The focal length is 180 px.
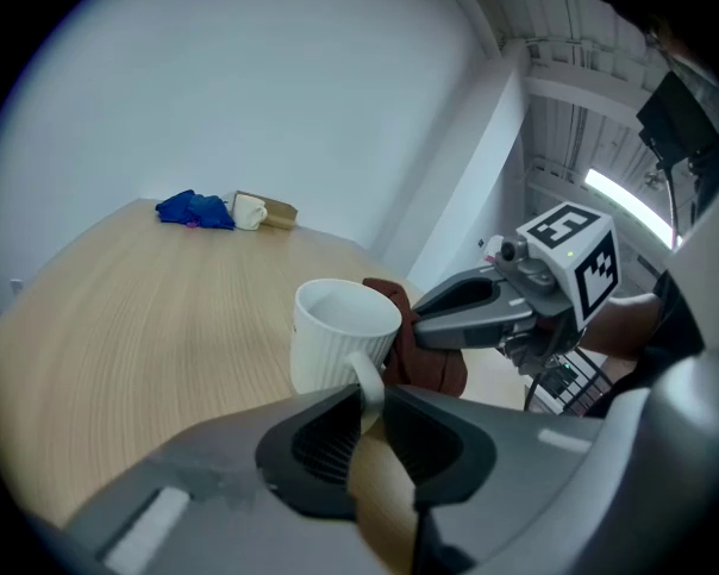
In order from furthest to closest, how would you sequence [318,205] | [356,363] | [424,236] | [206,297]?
1. [424,236]
2. [318,205]
3. [206,297]
4. [356,363]

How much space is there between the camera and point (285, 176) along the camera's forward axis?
620 mm

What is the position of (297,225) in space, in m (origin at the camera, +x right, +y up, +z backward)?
(-0.279, 0.277, -0.758)

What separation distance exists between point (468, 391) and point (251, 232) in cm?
64.7

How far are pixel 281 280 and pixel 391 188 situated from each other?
83.2cm

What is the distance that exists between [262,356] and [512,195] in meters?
2.71

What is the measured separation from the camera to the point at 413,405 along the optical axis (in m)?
0.08

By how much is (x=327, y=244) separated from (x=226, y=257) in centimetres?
41.8

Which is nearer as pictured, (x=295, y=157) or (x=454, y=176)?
(x=295, y=157)

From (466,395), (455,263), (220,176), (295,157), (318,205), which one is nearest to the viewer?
(466,395)

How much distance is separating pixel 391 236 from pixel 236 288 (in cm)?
97.7

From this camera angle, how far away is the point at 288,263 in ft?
1.31

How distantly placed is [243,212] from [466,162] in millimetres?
1037

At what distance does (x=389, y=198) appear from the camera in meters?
0.92

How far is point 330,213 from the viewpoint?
81.4 centimetres

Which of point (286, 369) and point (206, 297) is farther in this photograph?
point (206, 297)

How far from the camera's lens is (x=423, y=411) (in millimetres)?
70

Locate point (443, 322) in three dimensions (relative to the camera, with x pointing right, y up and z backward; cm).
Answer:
(6.7, -2.8, -13.4)

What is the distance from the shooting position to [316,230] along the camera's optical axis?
0.83 meters

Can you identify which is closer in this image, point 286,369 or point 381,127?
point 286,369

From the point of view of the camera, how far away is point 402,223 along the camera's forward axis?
1.04 m

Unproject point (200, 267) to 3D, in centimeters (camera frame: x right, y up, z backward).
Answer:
(-26.8, 3.5, -24.6)

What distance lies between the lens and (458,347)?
131mm
